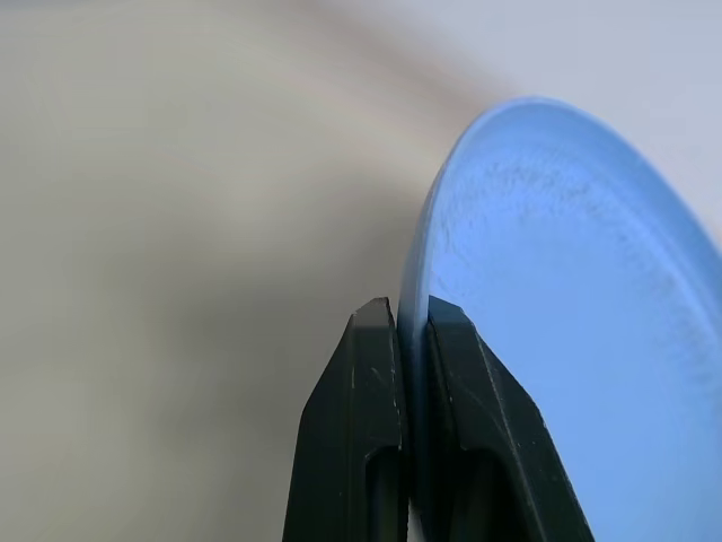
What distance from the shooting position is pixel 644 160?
17.9cm

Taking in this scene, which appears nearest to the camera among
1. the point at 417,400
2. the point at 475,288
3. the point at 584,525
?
the point at 584,525

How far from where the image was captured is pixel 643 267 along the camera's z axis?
19.6 cm

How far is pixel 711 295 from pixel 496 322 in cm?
12.5

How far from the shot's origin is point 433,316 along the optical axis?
0.265 feet

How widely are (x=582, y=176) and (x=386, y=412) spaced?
0.157 meters

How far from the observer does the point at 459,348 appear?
74 millimetres

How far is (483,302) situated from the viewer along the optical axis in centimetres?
13.3

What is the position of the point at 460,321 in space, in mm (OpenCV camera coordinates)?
(18, 9, 82)

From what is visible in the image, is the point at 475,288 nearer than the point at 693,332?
Yes

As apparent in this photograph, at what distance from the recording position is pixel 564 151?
168 millimetres

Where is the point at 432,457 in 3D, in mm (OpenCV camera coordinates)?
(11, 30, 71)

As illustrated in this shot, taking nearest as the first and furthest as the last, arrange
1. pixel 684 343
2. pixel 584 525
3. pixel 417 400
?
1. pixel 584 525
2. pixel 417 400
3. pixel 684 343

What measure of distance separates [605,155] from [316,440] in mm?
164

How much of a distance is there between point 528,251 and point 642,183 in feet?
0.229

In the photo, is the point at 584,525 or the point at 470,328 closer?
the point at 584,525

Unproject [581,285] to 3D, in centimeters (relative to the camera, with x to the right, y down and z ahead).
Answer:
(8.5, 0.5, 17.0)

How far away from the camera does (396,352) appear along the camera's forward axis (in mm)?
72

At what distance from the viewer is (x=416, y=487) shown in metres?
0.072

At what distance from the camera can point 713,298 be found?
19.1 centimetres

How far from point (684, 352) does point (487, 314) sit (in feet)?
0.388

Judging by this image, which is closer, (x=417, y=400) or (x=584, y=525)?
(x=584, y=525)

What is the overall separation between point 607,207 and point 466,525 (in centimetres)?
17.0
